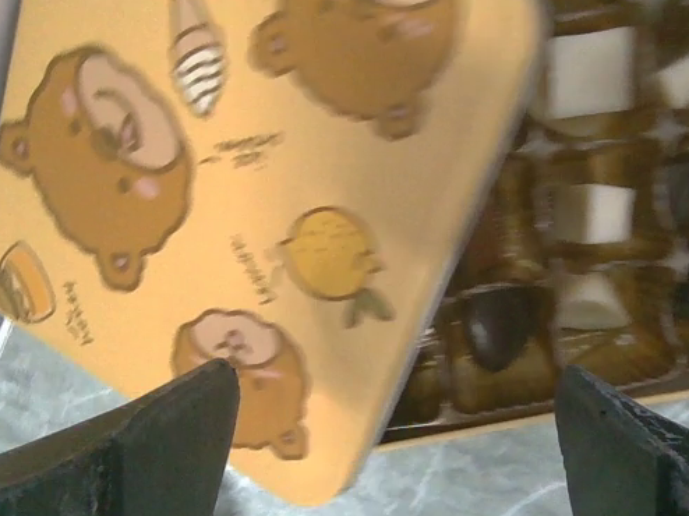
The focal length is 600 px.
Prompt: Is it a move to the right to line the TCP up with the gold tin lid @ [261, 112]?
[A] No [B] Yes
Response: [A] No

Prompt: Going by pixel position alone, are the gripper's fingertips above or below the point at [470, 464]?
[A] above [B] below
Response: [A] above

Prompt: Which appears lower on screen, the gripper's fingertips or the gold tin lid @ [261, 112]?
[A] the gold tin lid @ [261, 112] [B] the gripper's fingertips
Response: [B] the gripper's fingertips

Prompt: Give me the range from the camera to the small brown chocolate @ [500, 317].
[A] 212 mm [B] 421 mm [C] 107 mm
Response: [A] 212 mm

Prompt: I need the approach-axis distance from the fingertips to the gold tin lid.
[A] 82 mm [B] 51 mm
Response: [A] 82 mm

